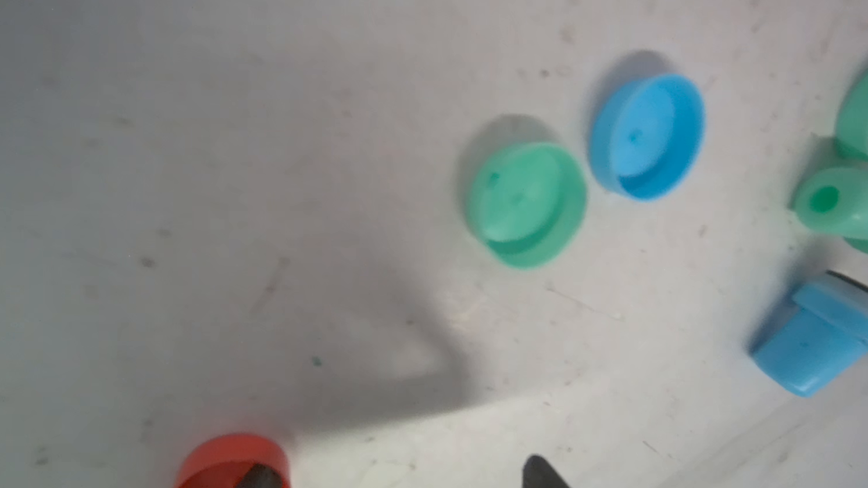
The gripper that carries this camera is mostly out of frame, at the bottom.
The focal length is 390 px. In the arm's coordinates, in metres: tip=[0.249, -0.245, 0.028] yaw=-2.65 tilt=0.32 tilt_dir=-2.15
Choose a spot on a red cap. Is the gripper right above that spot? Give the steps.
Red cap: pixel (215, 466)
Going straight down, the gripper lands at: (394, 440)
Error right in the picture ~ -0.044 m
Error up in the picture ~ 0.007 m (measured parallel to the ground, though from here the point appears below the landing spot)
Picture right, in the arm's axes = (cos(yaw), sin(yaw)) = (cos(-2.65), sin(-2.65)) = (-0.882, -0.472)
Picture up, in the arm's axes = (-sin(yaw), cos(yaw)) = (0.472, -0.882)
Move = error right * picture right + error up * picture up = -0.044 * (-0.882, -0.472) + 0.007 * (0.472, -0.882) = (0.042, 0.015) m
New position = tip + move = (0.249, -0.245) + (0.042, 0.015) = (0.291, -0.230) m
Distance to move = sqrt(0.042**2 + 0.015**2) = 0.045 m
Lined up (within 0.02 m)? 0.045 >= 0.02, so no
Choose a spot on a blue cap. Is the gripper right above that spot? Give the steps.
Blue cap: pixel (645, 139)
Going straight down, the gripper lands at: (394, 440)
Error right in the picture ~ 0.062 m
Error up in the picture ~ 0.073 m
Picture right, in the arm's axes = (cos(yaw), sin(yaw)) = (cos(-2.65), sin(-2.65)) = (-0.882, -0.472)
Picture up, in the arm's axes = (-sin(yaw), cos(yaw)) = (0.472, -0.882)
Move = error right * picture right + error up * picture up = 0.062 * (-0.882, -0.472) + 0.073 * (0.472, -0.882) = (-0.020, -0.094) m
New position = tip + move = (0.249, -0.245) + (-0.020, -0.094) = (0.229, -0.339) m
Distance to move = sqrt((-0.020)**2 + (-0.094)**2) = 0.096 m
Lined up (within 0.02 m)? 0.096 >= 0.02, so no
